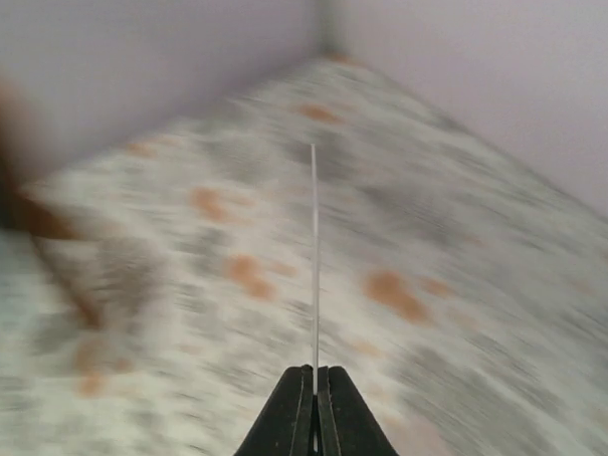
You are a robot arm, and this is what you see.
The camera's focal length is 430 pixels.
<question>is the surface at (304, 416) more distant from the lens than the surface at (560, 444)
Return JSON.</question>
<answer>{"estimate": false}</answer>
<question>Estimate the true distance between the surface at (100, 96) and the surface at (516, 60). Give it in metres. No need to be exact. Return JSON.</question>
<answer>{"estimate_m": 0.61}</answer>
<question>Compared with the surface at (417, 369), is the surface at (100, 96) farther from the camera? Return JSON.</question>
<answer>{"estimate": true}</answer>
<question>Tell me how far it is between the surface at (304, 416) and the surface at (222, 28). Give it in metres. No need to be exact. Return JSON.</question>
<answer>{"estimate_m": 0.76}</answer>
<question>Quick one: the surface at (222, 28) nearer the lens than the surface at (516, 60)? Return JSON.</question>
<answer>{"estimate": false}</answer>
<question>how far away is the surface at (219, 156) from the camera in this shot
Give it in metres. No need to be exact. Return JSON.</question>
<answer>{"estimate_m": 0.67}</answer>
